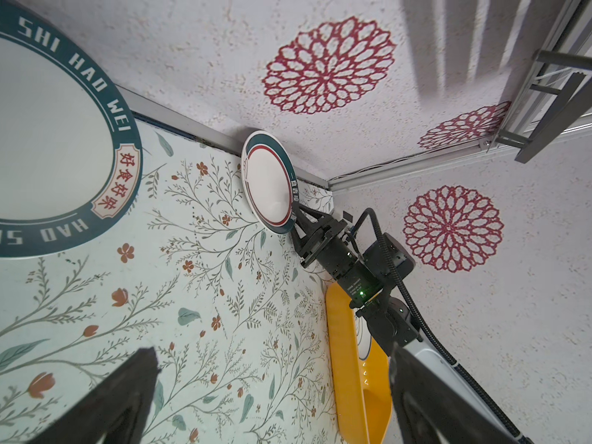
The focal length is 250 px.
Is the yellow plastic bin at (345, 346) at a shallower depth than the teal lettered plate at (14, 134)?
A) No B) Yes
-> A) No
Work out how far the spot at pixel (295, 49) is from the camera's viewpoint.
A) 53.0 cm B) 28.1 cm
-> B) 28.1 cm
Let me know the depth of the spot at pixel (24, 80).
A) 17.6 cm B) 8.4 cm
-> A) 17.6 cm
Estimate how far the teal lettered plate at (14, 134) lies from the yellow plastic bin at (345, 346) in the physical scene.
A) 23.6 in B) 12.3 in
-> A) 23.6 in
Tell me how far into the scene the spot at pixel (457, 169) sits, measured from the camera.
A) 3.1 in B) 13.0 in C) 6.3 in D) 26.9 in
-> D) 26.9 in
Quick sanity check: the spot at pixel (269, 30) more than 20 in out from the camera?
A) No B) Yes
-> A) No
